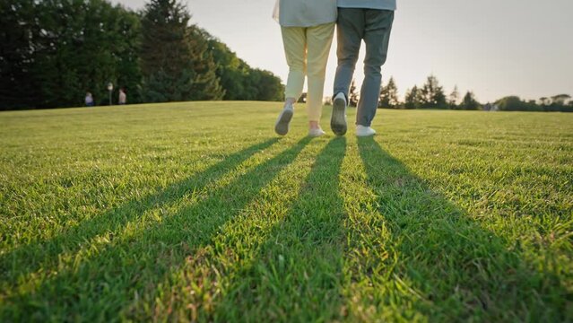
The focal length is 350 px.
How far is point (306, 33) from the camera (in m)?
2.489
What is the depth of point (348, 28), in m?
2.347
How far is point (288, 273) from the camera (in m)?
0.940
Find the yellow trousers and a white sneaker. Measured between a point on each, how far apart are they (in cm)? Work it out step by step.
Yellow trousers: at (308, 63), depth ~ 250.9 cm
White sneaker: at (339, 115), depth ~ 231.5 cm
Difference in the image plane ~ 44.1 cm
Depth difference = 250.9 - 231.5 = 19.4 cm
Straight-line distance = sqrt(difference in the image plane**2 + depth difference**2) = sqrt(44.1**2 + 19.4**2) = 48.2 cm
